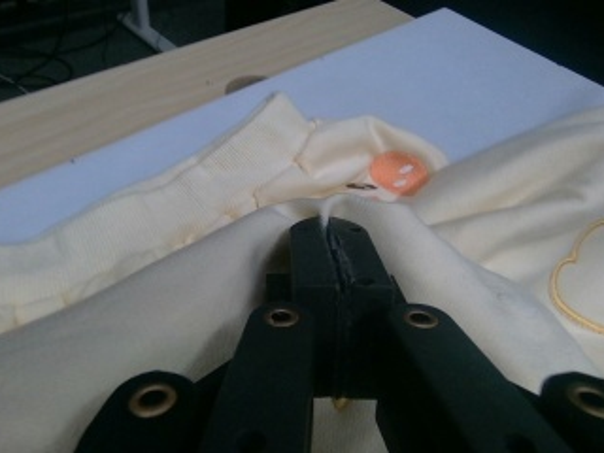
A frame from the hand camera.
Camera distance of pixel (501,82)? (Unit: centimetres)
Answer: roughly 34.6 cm
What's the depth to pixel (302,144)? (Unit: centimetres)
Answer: roughly 20.2 cm
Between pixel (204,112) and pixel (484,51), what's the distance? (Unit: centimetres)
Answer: roughly 27.2 cm
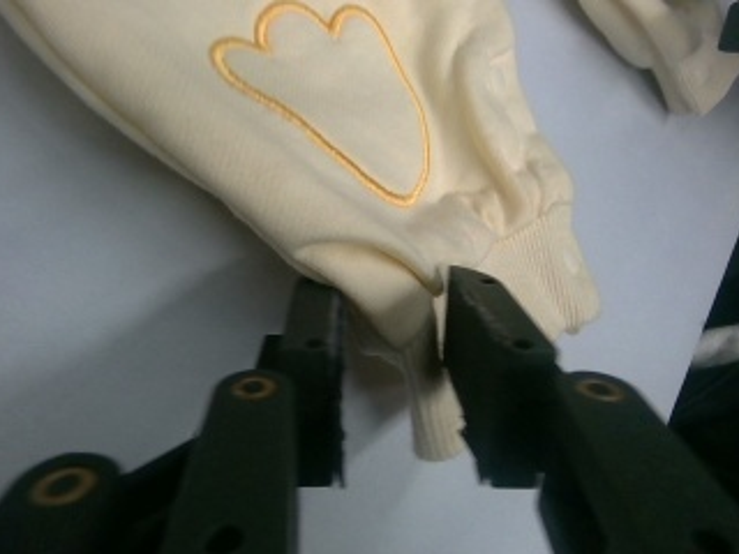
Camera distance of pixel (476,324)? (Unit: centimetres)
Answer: roughly 8.2 cm
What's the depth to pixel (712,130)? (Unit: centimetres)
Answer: roughly 27.2 cm
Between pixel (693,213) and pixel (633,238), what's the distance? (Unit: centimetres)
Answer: roughly 5.8 cm
